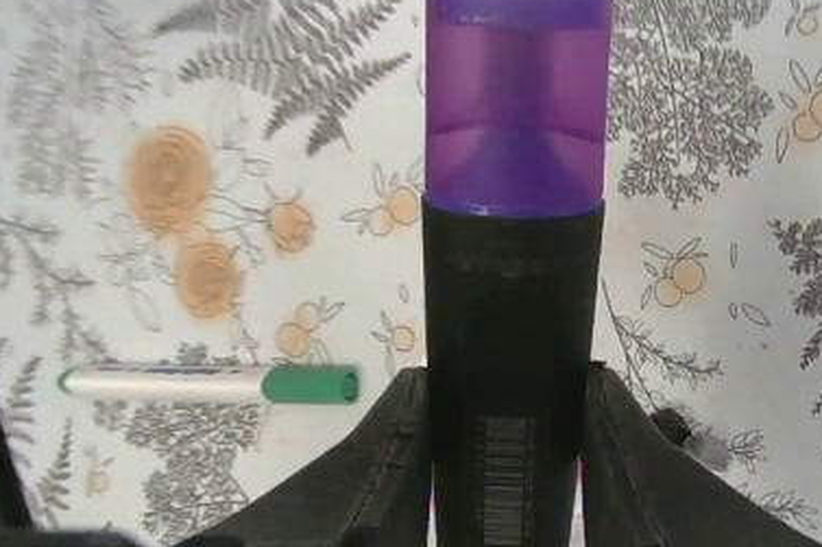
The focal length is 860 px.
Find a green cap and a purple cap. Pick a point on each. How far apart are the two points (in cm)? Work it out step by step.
Green cap: at (288, 386), depth ≈ 28.2 cm
Purple cap: at (515, 44), depth ≈ 12.3 cm
Difference in the image plane ≈ 10.2 cm
Depth difference = 28.2 − 12.3 = 15.9 cm
Total distance = √(difference in the image plane² + depth difference²) = √(10.2² + 15.9²) = 18.9 cm
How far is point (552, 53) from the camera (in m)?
0.123
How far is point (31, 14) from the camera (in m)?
0.340
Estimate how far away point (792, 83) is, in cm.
23.8
